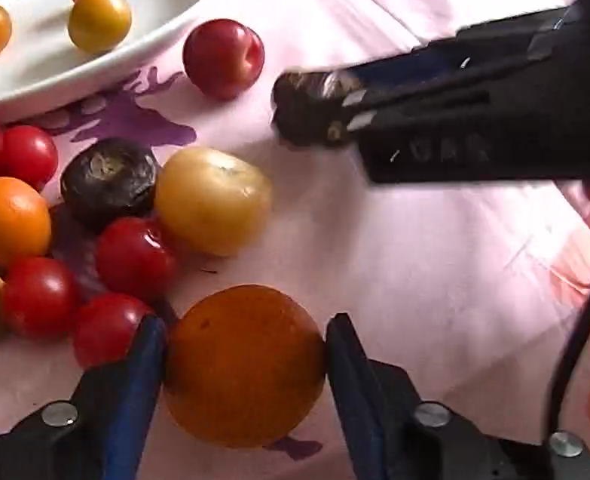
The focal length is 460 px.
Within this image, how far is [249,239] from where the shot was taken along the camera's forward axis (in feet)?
0.530

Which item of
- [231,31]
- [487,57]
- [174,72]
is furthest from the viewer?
[174,72]

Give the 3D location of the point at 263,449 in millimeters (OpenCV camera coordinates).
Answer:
(-9, 66, 136)

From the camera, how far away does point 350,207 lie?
191 millimetres

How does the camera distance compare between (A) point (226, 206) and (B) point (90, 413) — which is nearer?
(B) point (90, 413)

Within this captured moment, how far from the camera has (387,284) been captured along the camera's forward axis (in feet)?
0.564

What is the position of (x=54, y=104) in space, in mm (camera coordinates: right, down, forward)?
(-111, -63, 189)

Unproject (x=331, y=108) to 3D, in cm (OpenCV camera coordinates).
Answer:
(1.4, -4.9, 16.9)

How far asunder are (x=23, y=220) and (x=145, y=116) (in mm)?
90

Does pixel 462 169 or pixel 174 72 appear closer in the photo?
pixel 462 169

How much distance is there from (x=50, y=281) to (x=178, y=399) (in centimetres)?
6.7

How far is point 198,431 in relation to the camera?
0.108m

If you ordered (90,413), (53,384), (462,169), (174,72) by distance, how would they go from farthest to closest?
1. (174,72)
2. (53,384)
3. (462,169)
4. (90,413)

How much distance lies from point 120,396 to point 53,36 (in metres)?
0.263

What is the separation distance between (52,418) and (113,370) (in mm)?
21

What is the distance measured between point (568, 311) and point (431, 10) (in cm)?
22.4

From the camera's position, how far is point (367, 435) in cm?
7.9

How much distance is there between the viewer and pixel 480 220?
18.9 cm

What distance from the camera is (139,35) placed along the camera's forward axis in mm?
249

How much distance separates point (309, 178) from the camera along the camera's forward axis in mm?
199

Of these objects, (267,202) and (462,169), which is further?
(267,202)

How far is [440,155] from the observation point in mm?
108

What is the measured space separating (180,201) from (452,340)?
107 millimetres
